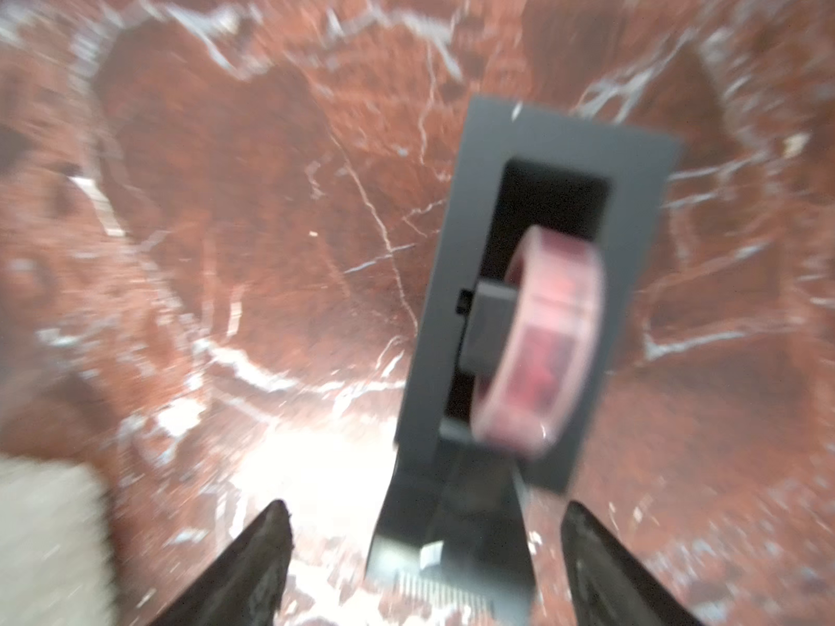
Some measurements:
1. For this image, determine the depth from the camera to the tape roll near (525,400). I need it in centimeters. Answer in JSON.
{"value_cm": 7}
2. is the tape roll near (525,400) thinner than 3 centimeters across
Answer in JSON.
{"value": true}
